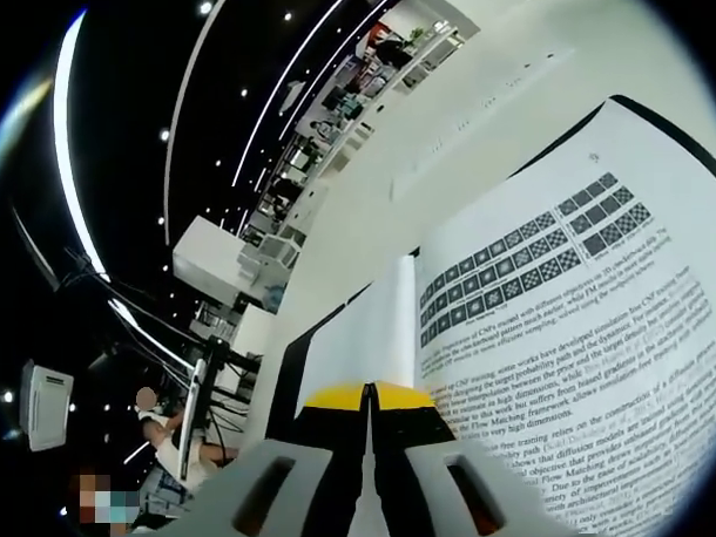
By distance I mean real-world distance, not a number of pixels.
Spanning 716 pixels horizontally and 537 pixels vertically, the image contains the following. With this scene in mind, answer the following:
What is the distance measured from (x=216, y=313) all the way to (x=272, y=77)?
4.834 meters

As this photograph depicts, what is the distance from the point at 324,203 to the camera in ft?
2.725

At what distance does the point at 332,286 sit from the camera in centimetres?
32.5

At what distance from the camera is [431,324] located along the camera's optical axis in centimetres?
12.1

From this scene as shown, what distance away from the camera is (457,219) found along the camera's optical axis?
143 millimetres

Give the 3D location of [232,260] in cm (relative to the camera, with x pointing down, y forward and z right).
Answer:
(-14.7, 397.8, -220.5)

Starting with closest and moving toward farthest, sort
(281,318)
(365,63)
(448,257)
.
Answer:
1. (448,257)
2. (281,318)
3. (365,63)

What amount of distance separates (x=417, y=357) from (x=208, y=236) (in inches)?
190.87

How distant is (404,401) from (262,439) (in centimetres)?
32.8

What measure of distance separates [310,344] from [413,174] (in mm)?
242

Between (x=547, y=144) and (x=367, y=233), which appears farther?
(x=367, y=233)

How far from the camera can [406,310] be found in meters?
0.145

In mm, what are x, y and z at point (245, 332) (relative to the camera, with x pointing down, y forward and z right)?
(502, 1780, -894)

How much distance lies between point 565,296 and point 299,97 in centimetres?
680.8

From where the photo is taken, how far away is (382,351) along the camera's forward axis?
14.9cm

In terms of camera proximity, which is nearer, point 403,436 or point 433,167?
point 403,436

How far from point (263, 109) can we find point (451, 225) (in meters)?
5.447

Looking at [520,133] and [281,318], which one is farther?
[281,318]

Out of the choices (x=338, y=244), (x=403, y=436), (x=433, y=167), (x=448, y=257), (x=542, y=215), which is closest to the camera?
(x=403, y=436)

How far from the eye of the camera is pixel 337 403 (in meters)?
0.083

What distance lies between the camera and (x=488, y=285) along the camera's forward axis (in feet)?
0.329

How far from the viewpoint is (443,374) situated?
98 millimetres

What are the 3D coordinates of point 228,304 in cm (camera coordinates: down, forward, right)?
(66.7, 423.6, -248.0)
